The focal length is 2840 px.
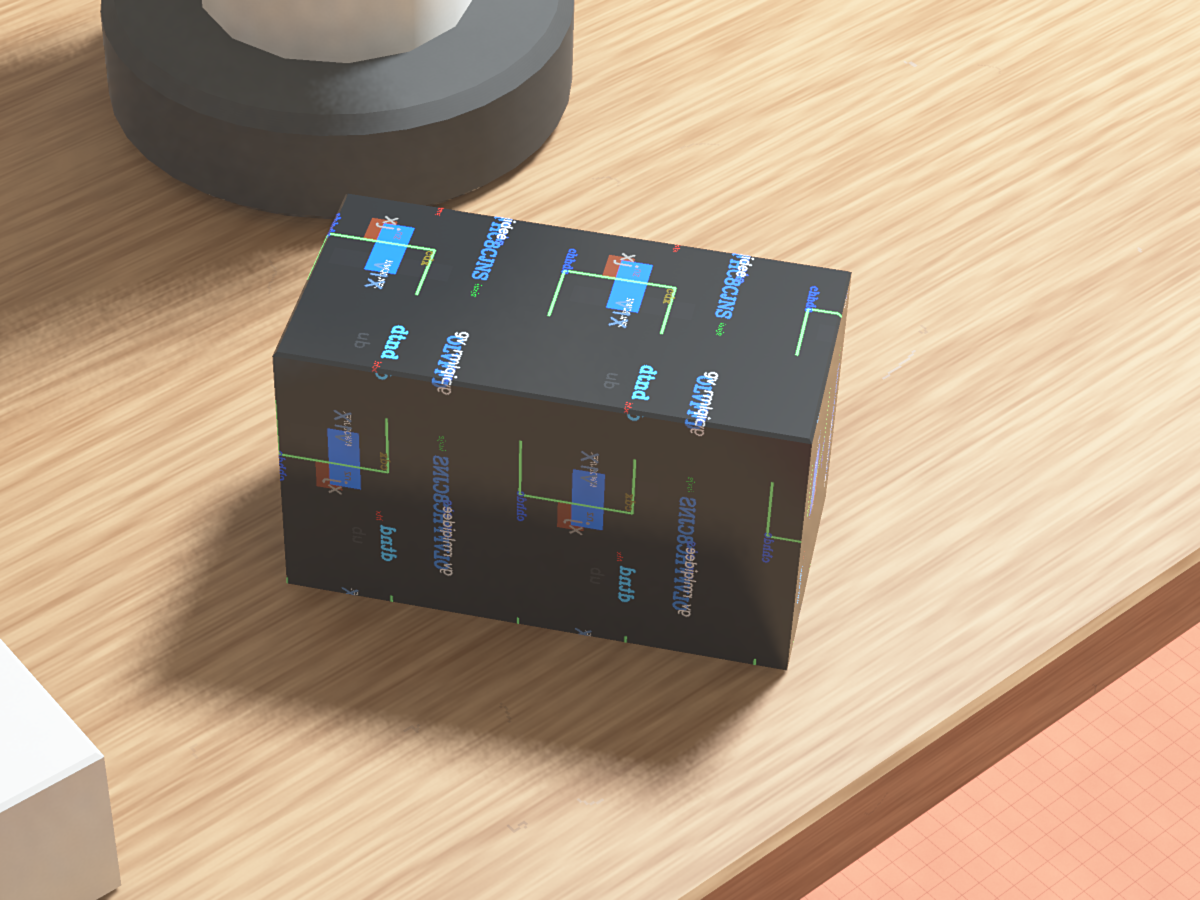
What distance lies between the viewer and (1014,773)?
4.732 ft

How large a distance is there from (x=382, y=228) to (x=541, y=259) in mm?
38

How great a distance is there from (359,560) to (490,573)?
31 millimetres

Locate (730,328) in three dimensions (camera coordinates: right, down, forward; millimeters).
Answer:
(29, -27, 633)

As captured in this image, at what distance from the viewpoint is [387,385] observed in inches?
24.47

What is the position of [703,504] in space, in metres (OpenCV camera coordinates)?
(0.023, 0.012, 0.626)

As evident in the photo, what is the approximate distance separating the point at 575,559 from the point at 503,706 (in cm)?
3.7

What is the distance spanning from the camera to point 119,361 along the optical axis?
729 millimetres

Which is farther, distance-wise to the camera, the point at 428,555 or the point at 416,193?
the point at 416,193

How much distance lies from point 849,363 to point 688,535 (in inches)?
4.75

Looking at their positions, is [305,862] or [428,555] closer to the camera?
[305,862]

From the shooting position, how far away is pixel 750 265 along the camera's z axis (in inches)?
25.58

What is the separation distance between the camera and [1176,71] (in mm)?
838

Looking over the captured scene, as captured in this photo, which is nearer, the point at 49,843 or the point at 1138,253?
the point at 49,843

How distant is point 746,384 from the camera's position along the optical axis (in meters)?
0.620

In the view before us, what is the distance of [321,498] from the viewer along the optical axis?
2.131 ft

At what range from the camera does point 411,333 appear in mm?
629
